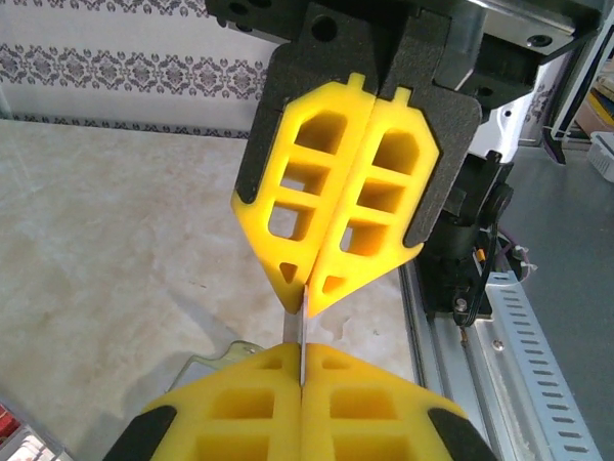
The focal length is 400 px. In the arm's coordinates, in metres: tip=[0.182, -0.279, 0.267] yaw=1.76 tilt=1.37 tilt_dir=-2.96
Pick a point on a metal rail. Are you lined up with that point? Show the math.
Metal rail: pixel (509, 328)
Where the gripper would land if lowered vertically: below the picture
Error right in the picture ~ 0.227 m
Error up in the picture ~ 0.207 m
Picture right, in the arm's axes = (cos(yaw), sin(yaw)) = (cos(1.76), sin(1.76)) = (-0.188, 0.982)
Picture up, in the arm's axes = (-sin(yaw), cos(yaw)) = (-0.982, -0.188)
Move = error right * picture right + error up * picture up = 0.227 * (-0.188, 0.982) + 0.207 * (-0.982, -0.188) = (-0.246, 0.184) m
New position = tip + move = (0.182, -0.279) + (-0.246, 0.184) = (-0.064, -0.095) m
Distance to move = sqrt((-0.246)**2 + 0.184**2) = 0.307 m
Lined up (within 0.02 m)? 0.307 >= 0.02, so no
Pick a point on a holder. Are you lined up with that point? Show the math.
Holder: pixel (199, 363)
Where the gripper would land if lowered vertically: below the picture
Error right in the picture ~ -0.081 m
Error up in the picture ~ 0.153 m
Picture right, in the arm's axes = (cos(yaw), sin(yaw)) = (cos(1.76), sin(1.76)) = (-0.188, 0.982)
Picture up, in the arm's axes = (-sin(yaw), cos(yaw)) = (-0.982, -0.188)
Move = error right * picture right + error up * picture up = -0.081 * (-0.188, 0.982) + 0.153 * (-0.982, -0.188) = (-0.135, -0.108) m
New position = tip + move = (0.182, -0.279) + (-0.135, -0.108) = (0.047, -0.387) m
Distance to move = sqrt((-0.135)**2 + (-0.108)**2) = 0.173 m
Lined up (within 0.02 m)? 0.173 >= 0.02, so no
